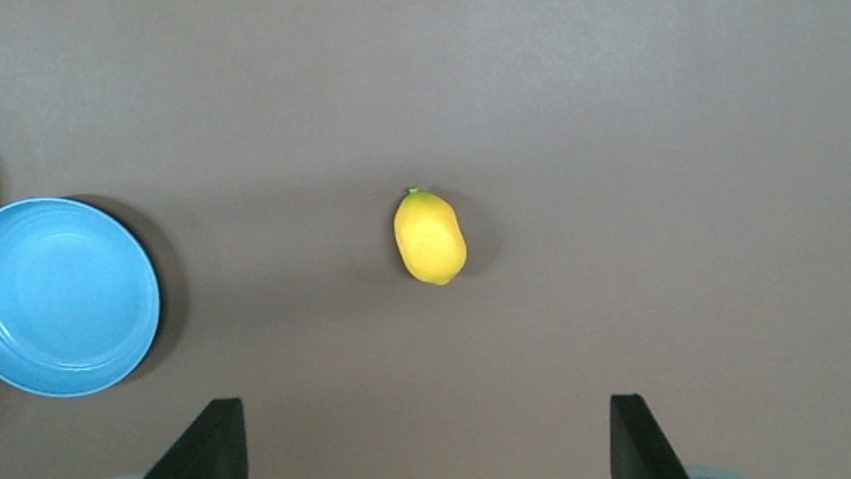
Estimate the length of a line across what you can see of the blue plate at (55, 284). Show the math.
True size ~ 19.4 cm
Edge pixels: (56, 199), (56, 396)
Apparent size = 396 - 199 = 197 px
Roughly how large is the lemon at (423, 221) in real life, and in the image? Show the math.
True size ~ 9.3 cm
Edge pixels: (412, 187), (444, 285)
Apparent size = sqrt((444 - 412)**2 + (285 - 187)**2) = 103 px
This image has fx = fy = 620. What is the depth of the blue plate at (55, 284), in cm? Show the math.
Depth = focal length * true size / apparent size = 620 * 19.4 / 197 = 61.1 cm
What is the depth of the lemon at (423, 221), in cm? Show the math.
Depth = focal length * true size / apparent size = 620 * 9.3 / 103 = 56.0 cm
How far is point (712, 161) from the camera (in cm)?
59.7
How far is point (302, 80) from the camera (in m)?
0.586
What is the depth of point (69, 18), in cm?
57.8
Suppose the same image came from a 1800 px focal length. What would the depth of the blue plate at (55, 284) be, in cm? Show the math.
Depth = focal length * true size / apparent size = 1800 * 19.4 / 197 = 177.3 cm
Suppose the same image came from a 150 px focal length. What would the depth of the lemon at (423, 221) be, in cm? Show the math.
Depth = focal length * true size / apparent size = 150 * 9.3 / 103 = 13.5 cm
